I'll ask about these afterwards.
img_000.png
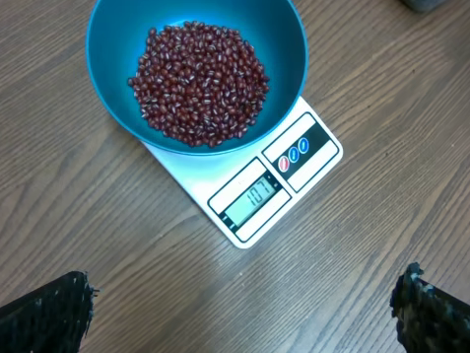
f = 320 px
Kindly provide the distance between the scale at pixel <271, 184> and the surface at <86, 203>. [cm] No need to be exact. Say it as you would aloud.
Eighteen centimetres.
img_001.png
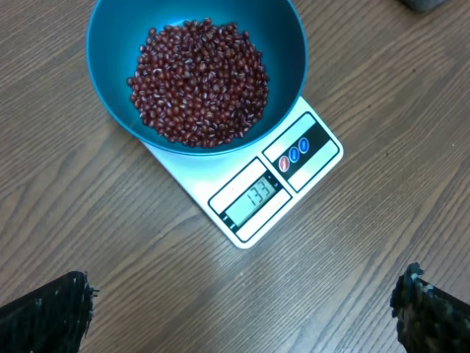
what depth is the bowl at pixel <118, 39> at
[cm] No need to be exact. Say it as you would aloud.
Twenty-seven centimetres.
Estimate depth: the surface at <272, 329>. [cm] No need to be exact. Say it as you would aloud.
Thirty-one centimetres.
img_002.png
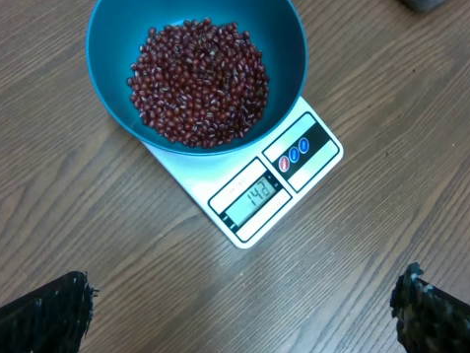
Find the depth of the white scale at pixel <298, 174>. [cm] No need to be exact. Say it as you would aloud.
Thirty-two centimetres.
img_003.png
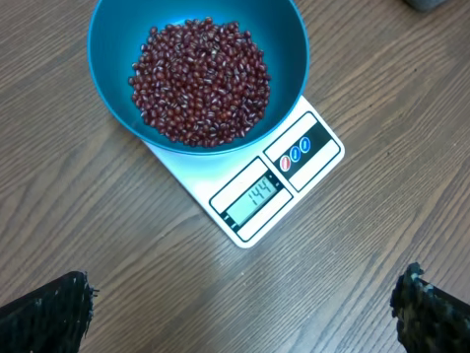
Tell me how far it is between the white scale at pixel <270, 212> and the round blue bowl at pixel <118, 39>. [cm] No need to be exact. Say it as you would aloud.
Twenty centimetres.
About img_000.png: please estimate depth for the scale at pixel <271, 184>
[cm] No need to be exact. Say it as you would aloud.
Thirty-two centimetres.
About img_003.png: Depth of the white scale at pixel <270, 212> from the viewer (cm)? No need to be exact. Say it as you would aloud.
Thirty-one centimetres.
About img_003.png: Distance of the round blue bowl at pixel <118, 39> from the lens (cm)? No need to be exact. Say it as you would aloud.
Twenty-seven centimetres.
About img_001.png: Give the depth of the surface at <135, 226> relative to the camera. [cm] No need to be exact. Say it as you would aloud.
Thirty-two centimetres.
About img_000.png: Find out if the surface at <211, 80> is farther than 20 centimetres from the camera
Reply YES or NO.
YES.
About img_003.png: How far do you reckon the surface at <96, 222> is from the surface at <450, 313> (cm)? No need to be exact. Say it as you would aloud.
Thirty-one centimetres.
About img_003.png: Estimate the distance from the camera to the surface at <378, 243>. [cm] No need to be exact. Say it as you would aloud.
Thirty-four centimetres.
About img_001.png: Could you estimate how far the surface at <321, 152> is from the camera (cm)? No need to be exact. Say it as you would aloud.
Thirty-three centimetres.
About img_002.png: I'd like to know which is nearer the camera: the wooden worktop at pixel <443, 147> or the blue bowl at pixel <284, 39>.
The blue bowl.
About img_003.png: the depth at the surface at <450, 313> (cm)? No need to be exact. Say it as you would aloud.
Seven centimetres.
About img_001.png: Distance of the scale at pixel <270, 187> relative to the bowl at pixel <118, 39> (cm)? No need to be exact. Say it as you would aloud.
Nineteen centimetres.
